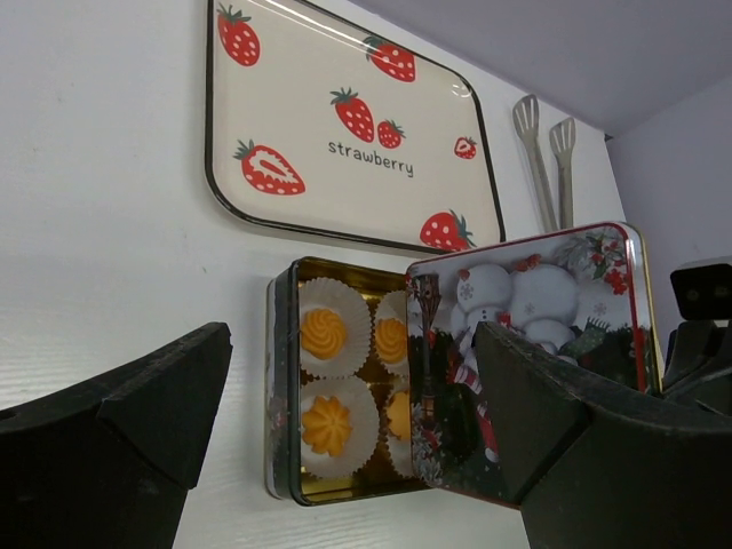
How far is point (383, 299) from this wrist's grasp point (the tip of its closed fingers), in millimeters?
248

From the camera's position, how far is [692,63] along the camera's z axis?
0.684m

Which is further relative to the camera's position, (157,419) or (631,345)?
(631,345)

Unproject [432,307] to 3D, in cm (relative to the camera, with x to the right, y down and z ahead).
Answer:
(4.8, 2.0, 33.7)

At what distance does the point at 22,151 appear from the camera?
11.52 inches

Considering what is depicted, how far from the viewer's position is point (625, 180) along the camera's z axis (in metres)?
0.838

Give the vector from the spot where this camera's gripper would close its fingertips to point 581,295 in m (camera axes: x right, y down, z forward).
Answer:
(0.125, -0.008, 0.101)

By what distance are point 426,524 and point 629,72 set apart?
28.26 inches

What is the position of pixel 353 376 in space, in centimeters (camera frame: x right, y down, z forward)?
(-1.2, 7.5, 35.2)

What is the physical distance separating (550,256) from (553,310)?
0.032 m

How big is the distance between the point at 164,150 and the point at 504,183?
42.6 centimetres

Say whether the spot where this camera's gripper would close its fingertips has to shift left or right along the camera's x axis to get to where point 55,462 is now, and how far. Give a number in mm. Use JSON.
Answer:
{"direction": "left", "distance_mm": 42}

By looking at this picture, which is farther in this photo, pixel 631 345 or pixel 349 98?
pixel 349 98

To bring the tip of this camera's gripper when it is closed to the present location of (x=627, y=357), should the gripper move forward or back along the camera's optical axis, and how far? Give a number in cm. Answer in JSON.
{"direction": "forward", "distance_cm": 8.1}

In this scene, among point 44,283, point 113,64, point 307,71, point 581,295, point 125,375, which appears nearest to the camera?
point 125,375

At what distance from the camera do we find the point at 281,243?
38.3cm

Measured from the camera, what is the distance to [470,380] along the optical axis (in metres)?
0.303

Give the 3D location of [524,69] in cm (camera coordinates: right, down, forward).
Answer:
(23.5, -32.1, 67.3)

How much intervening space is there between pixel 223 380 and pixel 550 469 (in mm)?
101

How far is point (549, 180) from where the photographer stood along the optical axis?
66.7cm

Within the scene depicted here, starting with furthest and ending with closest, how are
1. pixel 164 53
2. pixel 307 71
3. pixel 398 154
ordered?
pixel 398 154 > pixel 307 71 > pixel 164 53

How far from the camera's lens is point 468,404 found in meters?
0.303

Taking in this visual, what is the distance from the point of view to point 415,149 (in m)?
0.511

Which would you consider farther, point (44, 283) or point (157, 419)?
point (44, 283)

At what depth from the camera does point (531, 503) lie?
0.327 feet

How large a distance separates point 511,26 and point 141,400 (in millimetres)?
666

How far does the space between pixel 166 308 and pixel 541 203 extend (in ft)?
1.703
